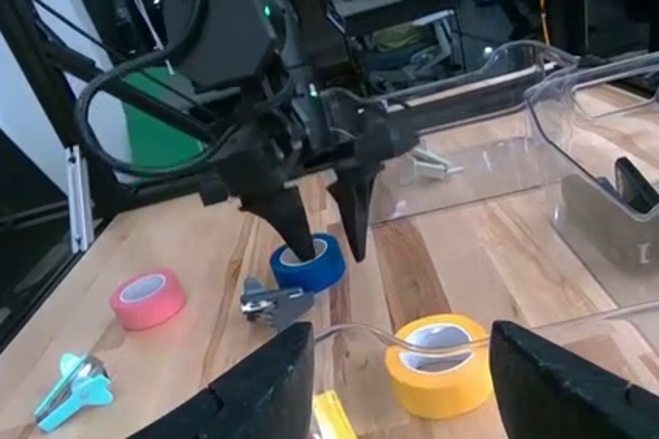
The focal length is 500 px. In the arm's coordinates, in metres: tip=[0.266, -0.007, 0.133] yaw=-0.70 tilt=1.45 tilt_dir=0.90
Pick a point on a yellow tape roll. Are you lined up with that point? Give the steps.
Yellow tape roll: pixel (442, 385)
Where the gripper would land if lowered vertically: below the image
Error right in the image: about 0.002 m
Error up in the image: about 0.116 m
Image right, in the arm's axes = (cos(yaw), sin(yaw)) = (cos(-0.70), sin(-0.70)) = (0.765, -0.644)
Image up, in the arm's axes = (-sin(yaw), cos(yaw)) = (0.644, 0.765)
Move = error right * image right + error up * image up = 0.002 * (0.765, -0.644) + 0.116 * (0.644, 0.765) = (0.076, 0.087) m
Target = tip + move = (0.266, -0.007) + (0.076, 0.087) = (0.342, 0.080) m
Length of the move = sqrt(0.076^2 + 0.087^2) = 0.116 m
Lined up (within 0.02 m)? 0.116 >= 0.02, so no
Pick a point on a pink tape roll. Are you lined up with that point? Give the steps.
Pink tape roll: pixel (151, 295)
Where the gripper would land if lowered vertically: below the image
Error right in the image: about -0.226 m
Error up in the image: about 0.276 m
Image right, in the arm's axes = (cos(yaw), sin(yaw)) = (cos(-0.70), sin(-0.70)) = (0.765, -0.644)
Image up, in the arm's axes = (-sin(yaw), cos(yaw)) = (0.644, 0.765)
Move = error right * image right + error up * image up = -0.226 * (0.765, -0.644) + 0.276 * (0.644, 0.765) = (0.005, 0.357) m
Target = tip + move = (0.266, -0.007) + (0.005, 0.357) = (0.271, 0.350) m
Length of the move = sqrt(0.005^2 + 0.357^2) = 0.357 m
Lined up (within 0.02 m)? 0.357 >= 0.02, so no
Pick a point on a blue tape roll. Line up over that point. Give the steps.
Blue tape roll: pixel (315, 275)
Where the gripper would land if lowered vertically: below the image
Error right in the image: about -0.082 m
Error up in the image: about 0.268 m
Image right, in the arm's axes = (cos(yaw), sin(yaw)) = (cos(-0.70), sin(-0.70)) = (0.765, -0.644)
Image up, in the arm's axes = (-sin(yaw), cos(yaw)) = (0.644, 0.765)
Move = error right * image right + error up * image up = -0.082 * (0.765, -0.644) + 0.268 * (0.644, 0.765) = (0.110, 0.258) m
Target = tip + move = (0.266, -0.007) + (0.110, 0.258) = (0.376, 0.251) m
Length of the move = sqrt(0.110^2 + 0.258^2) = 0.280 m
Already lined up (within 0.02 m)? 0.280 >= 0.02, so no
